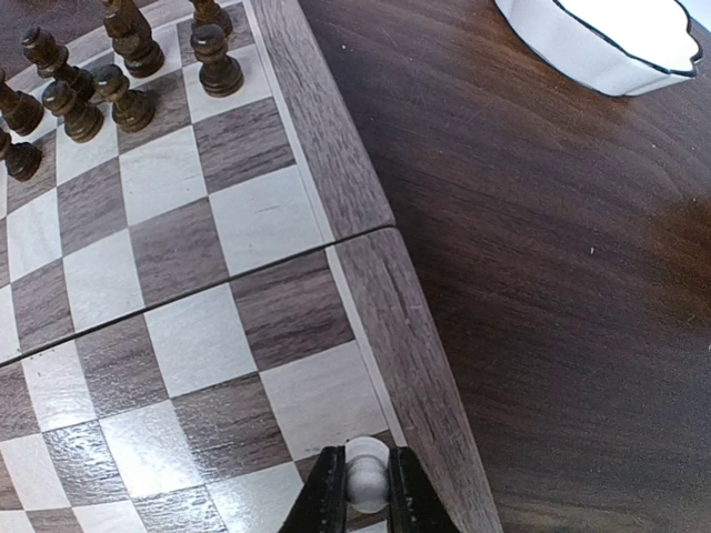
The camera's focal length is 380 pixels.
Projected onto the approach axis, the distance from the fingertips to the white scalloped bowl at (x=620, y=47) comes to 8.9 cm.
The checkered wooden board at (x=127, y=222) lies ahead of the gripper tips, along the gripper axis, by 4.4 cm.
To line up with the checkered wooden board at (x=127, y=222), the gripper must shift left.
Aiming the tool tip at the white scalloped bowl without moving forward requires 11.5 cm to the right and 12.7 cm up.
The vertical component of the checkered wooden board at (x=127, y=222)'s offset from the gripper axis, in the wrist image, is 5.5 cm up.
